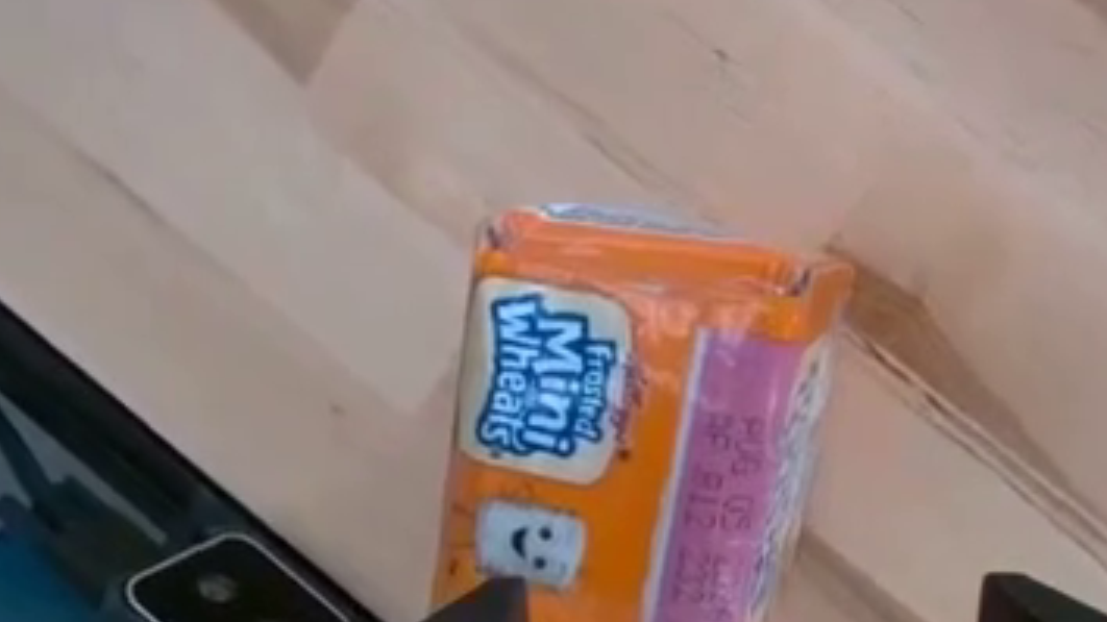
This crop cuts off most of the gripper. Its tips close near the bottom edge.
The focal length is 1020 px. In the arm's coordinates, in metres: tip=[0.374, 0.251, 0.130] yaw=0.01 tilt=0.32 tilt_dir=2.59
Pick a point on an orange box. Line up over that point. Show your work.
Orange box: at (645, 342)
Spot straight below the gripper: (871, 416)
Gap right in the picture ≈ -0.017 m
Gap up in the picture ≈ 0.027 m
Picture right, in the arm's axes = (cos(yaw), sin(yaw)) = (cos(0.01), sin(0.01)) = (1.000, 0.010)
Picture up, in the arm's axes = (-sin(yaw), cos(yaw)) = (-0.010, 1.000)
Move = gap right * picture right + gap up * picture up = -0.017 * (1.000, 0.010) + 0.027 * (-0.010, 1.000) = (-0.017, 0.027) m
New position = tip + move = (0.374, 0.251) + (-0.017, 0.027) = (0.357, 0.278) m
Length of the move = sqrt((-0.017)^2 + 0.027^2) = 0.032 m
Already lined up (within 0.02 m)? 0.032 >= 0.02, so no
